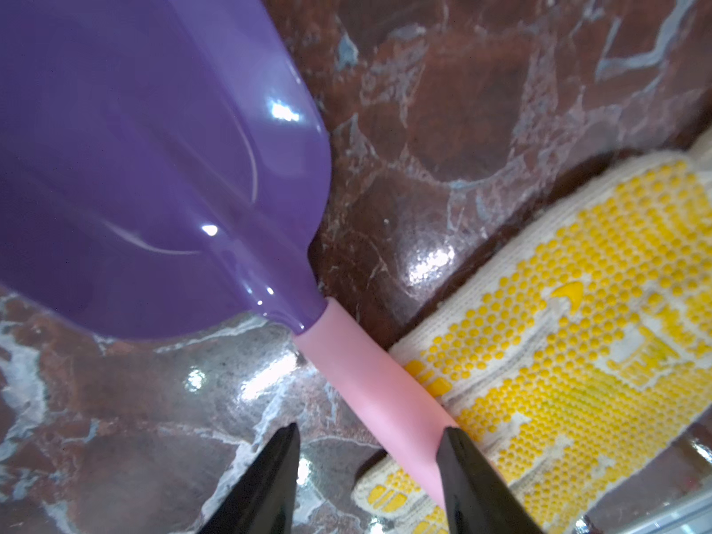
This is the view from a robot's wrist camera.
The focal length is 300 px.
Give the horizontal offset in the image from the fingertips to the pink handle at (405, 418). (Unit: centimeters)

1.1 right

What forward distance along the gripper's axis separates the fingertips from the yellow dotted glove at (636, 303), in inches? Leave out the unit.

0.9

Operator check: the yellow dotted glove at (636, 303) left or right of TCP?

right

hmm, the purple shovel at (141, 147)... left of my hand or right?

left

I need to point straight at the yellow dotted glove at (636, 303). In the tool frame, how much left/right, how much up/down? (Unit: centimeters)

9.0 right; 3.3 up

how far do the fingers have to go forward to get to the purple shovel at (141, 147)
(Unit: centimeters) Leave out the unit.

1.3

